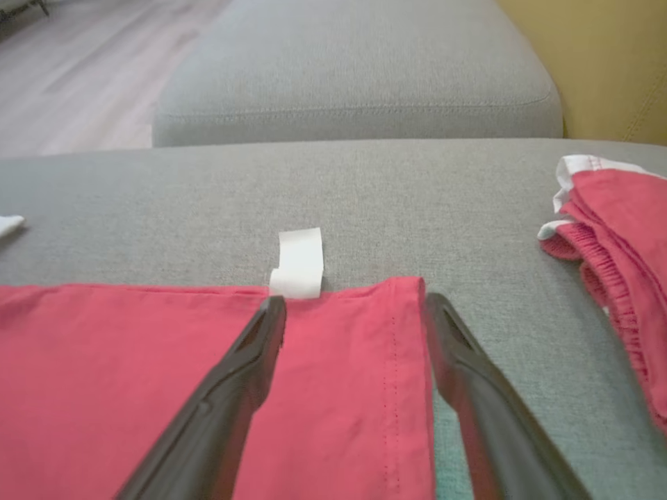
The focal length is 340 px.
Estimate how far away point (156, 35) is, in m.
1.632
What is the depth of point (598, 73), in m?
0.389
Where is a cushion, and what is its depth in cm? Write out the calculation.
Position in the image: (307, 70)
Endpoints: (173, 73), (541, 64)
Apparent size = sqrt((541 - 173)**2 + (73 - 64)**2) = 368 px
True size ~ 49.8 cm
Depth = focal length * true size / apparent size = 340 * 49.8 / 368 = 46.0 cm
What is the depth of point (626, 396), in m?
0.147
